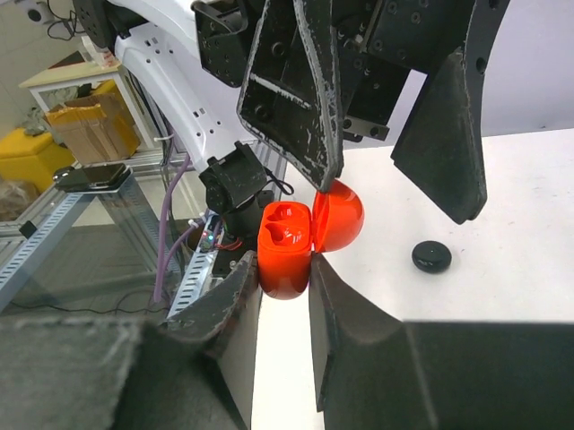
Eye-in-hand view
Determine the distance from the spot at <414, 179> to the spot at <494, 388>. In cm, please. Answer in JSON.
Answer: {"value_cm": 16.8}
Which has the larger distance to the camera, the spot at <421, 130> or the spot at <85, 217>? Answer in JSON.
Answer: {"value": "spot at <85, 217>"}
Depth difference? the spot at <20, 37> vs. the spot at <494, 388>. In cm, please. Answer in JSON.
Answer: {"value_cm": 207.2}
is the spot at <230, 408> nearer to camera compared to the spot at <143, 216>
Answer in JSON.
Answer: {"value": true}
